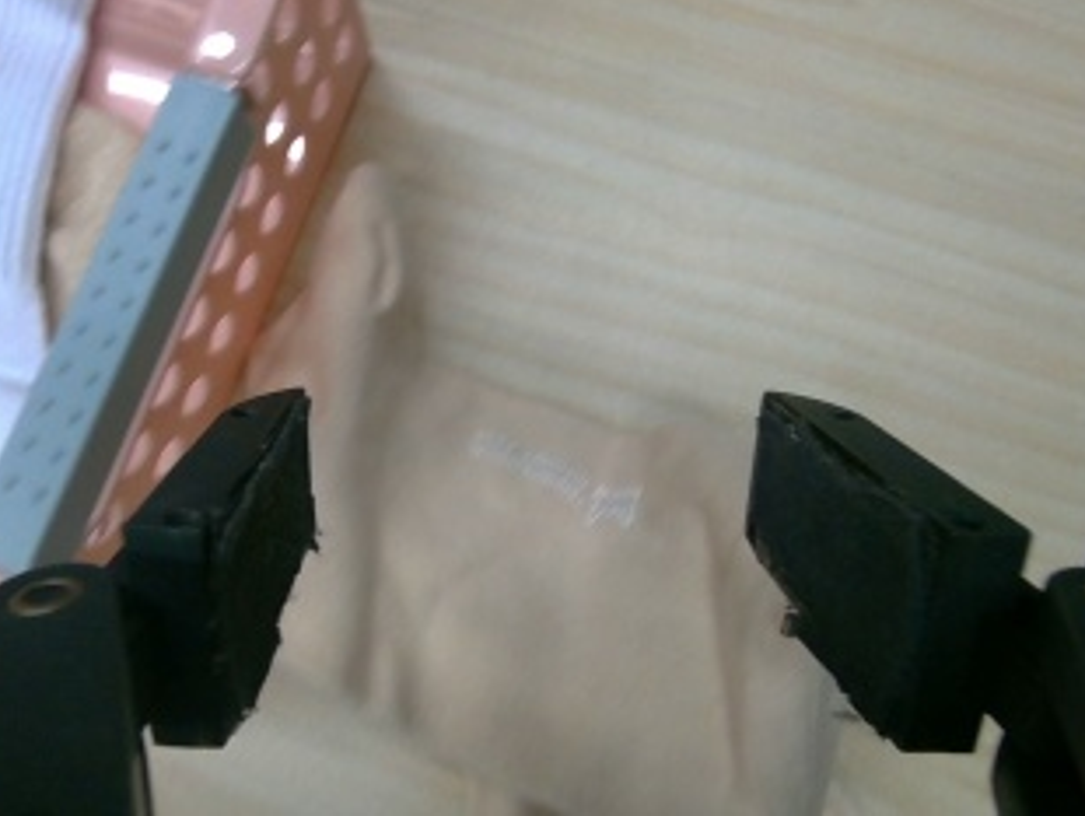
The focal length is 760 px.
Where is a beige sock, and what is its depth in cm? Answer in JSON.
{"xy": [540, 604], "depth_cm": 18.0}
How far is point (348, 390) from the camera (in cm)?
19.1
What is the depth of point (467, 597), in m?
0.181
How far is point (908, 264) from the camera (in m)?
0.186
